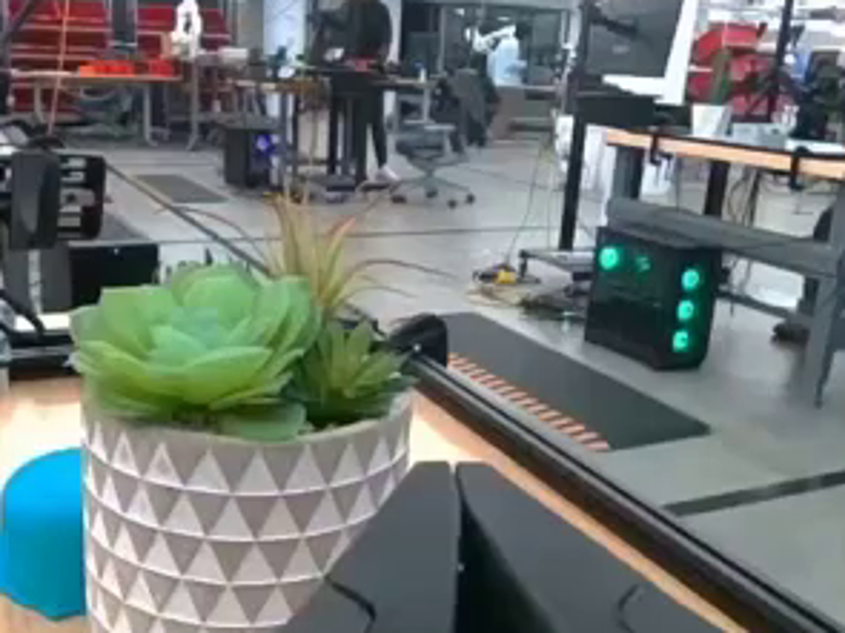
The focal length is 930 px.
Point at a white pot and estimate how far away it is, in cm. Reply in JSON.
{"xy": [224, 519], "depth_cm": 31.5}
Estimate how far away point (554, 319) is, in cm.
447.6
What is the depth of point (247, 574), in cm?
32.2
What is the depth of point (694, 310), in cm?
375.9
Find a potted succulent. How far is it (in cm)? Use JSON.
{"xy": [244, 405], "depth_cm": 31.6}
